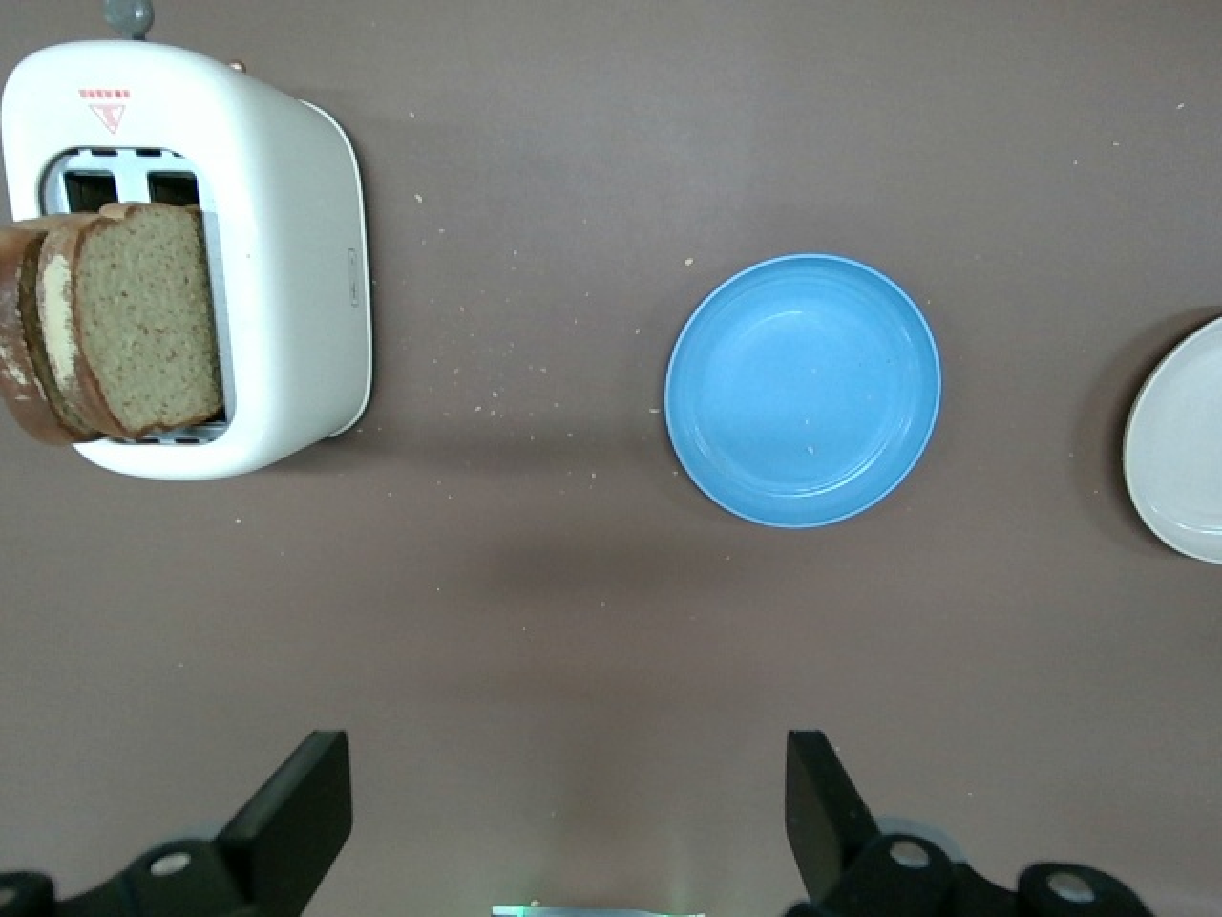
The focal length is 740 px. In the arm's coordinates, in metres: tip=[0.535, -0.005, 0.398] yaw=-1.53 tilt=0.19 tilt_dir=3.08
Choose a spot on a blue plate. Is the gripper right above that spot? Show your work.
Blue plate: at (804, 381)
Where the gripper would land: (613, 401)
Gap right in the image ≈ 0.142 m
Gap up in the image ≈ 0.013 m
Image right, in the arm's axes = (cos(yaw), sin(yaw)) = (cos(-1.53), sin(-1.53)) = (0.041, -0.999)
Image up, in the arm's axes = (-sin(yaw), cos(yaw)) = (0.999, 0.041)
Move = gap right * image right + gap up * image up = 0.142 * (0.041, -0.999) + 0.013 * (0.999, 0.041) = (0.019, -0.141) m
Goal = tip + move = (0.535, -0.005) + (0.019, -0.141) = (0.554, -0.146) m
Distance to move = sqrt(0.019^2 + (-0.141)^2) = 0.142 m
Lined up (within 0.02 m)? 0.142 >= 0.02, so no
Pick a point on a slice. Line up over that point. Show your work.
Slice: at (125, 297)
Where the gripper would land: (613, 401)
Gap right in the image ≈ -0.216 m
Gap up in the image ≈ 0.092 m
Image right, in the arm's axes = (cos(yaw), sin(yaw)) = (cos(-1.53), sin(-1.53)) = (0.041, -0.999)
Image up, in the arm's axes = (-sin(yaw), cos(yaw)) = (0.999, 0.041)
Move = gap right * image right + gap up * image up = -0.216 * (0.041, -0.999) + 0.092 * (0.999, 0.041) = (0.083, 0.220) m
Goal = tip + move = (0.535, -0.005) + (0.083, 0.220) = (0.618, 0.215) m
Distance to move = sqrt(0.083^2 + 0.220^2) = 0.235 m
Lined up before moving (within 0.02 m)? 0.235 >= 0.02, so no
